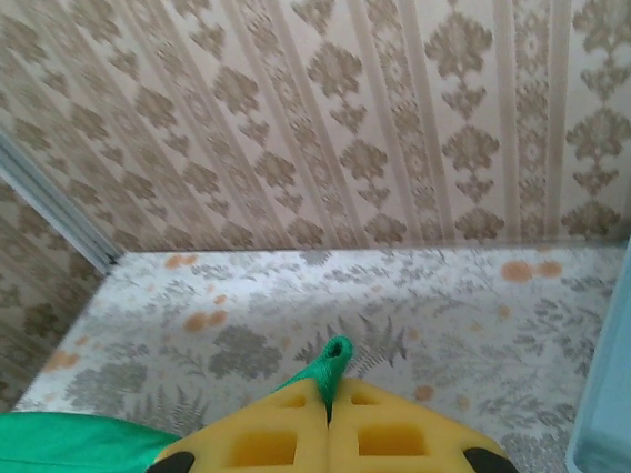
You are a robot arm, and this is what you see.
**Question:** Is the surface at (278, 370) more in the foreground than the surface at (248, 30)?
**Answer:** No

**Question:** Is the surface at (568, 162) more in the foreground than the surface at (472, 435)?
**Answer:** No

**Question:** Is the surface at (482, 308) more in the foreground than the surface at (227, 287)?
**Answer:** Yes

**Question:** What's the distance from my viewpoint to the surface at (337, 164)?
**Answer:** 61.9 cm

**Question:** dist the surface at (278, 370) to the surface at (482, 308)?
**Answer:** 28.8 cm

